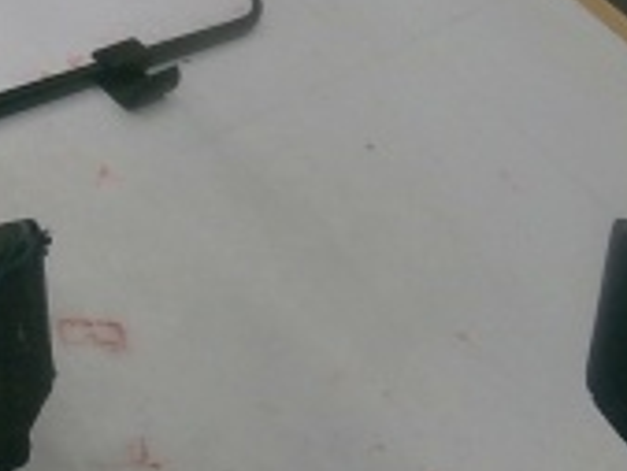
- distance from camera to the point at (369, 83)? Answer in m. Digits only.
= 0.28
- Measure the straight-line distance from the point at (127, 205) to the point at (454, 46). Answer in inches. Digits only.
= 7
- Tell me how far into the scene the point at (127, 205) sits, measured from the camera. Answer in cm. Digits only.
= 19
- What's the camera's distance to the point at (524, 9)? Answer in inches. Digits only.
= 15
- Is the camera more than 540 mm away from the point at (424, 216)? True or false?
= False.
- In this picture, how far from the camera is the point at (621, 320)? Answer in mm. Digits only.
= 103
